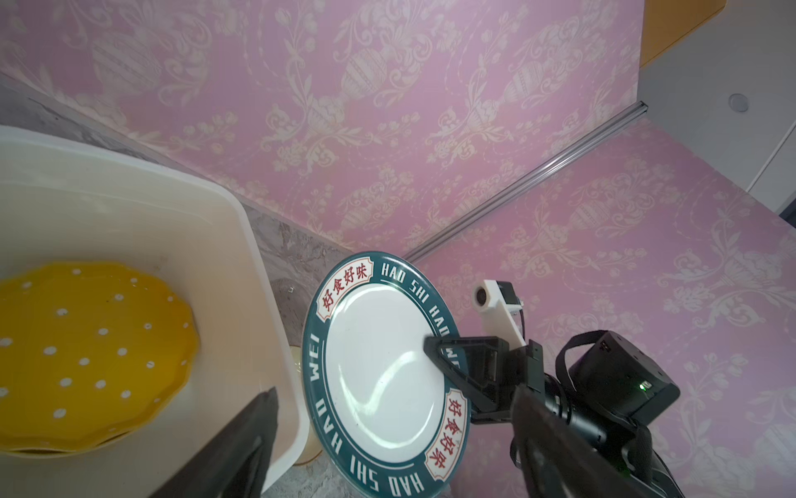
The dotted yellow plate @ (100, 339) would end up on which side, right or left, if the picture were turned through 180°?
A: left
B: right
B: right

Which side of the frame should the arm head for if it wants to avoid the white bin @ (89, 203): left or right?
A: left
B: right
B: right

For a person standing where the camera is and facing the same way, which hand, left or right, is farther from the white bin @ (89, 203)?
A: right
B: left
A: right

